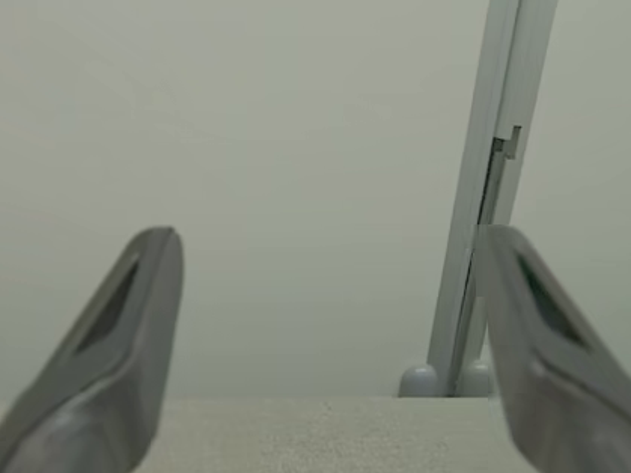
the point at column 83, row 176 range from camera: 0.636m
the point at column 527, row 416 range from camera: 0.081m
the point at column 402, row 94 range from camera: 0.670m
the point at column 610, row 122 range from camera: 0.726m
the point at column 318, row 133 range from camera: 0.666m
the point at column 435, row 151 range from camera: 0.697m
